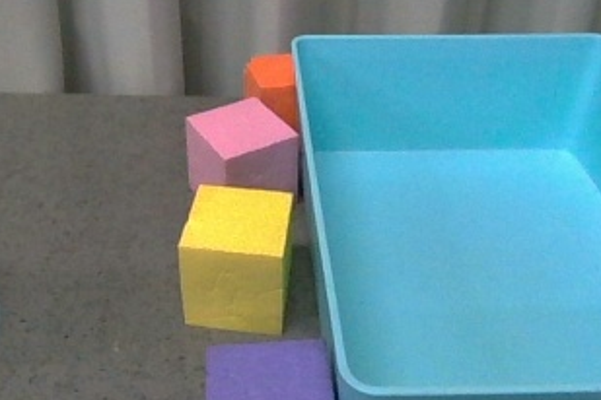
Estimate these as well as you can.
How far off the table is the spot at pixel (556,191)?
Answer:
~0.000 meters.
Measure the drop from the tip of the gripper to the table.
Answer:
~0.277 meters.
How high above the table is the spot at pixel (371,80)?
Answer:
~0.064 meters.
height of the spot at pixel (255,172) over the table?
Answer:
~0.046 meters.
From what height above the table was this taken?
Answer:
~0.346 meters.
